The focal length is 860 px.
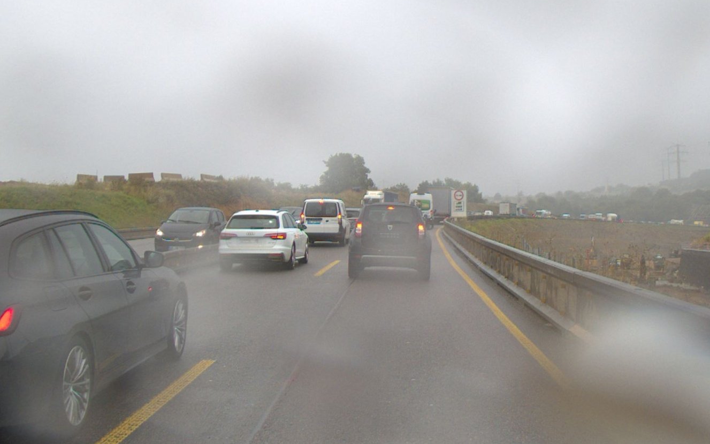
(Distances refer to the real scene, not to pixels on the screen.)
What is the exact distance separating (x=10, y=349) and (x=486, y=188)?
60511 millimetres

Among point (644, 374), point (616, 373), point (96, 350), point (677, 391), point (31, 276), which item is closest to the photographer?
point (31, 276)

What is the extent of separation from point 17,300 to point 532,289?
10630mm

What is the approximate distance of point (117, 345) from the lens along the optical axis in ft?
20.9

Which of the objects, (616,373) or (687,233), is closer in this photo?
(687,233)

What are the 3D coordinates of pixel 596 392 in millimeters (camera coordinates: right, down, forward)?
(2036, 1368, 7190)

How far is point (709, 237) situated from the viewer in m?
6.54

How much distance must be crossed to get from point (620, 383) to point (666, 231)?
1.49 m

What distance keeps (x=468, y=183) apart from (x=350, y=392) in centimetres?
5758

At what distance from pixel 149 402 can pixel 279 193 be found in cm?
1362

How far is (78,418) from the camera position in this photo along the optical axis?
5032mm

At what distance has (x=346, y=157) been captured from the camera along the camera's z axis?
59.5ft

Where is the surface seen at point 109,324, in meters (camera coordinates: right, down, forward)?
(-1.78, 0.71, 6.42)

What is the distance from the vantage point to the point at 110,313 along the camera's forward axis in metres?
6.39

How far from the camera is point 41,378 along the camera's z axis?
4.74 m

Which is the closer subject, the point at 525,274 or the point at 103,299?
the point at 103,299

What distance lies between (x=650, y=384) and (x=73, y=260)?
15.5ft

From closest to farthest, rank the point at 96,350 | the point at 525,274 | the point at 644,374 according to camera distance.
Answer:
the point at 96,350
the point at 644,374
the point at 525,274

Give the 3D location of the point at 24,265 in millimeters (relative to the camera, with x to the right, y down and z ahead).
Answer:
(-1704, 215, 4575)

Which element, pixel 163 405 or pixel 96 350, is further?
pixel 163 405

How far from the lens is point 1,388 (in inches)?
182

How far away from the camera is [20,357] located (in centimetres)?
476

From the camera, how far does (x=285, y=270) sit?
67.1 ft
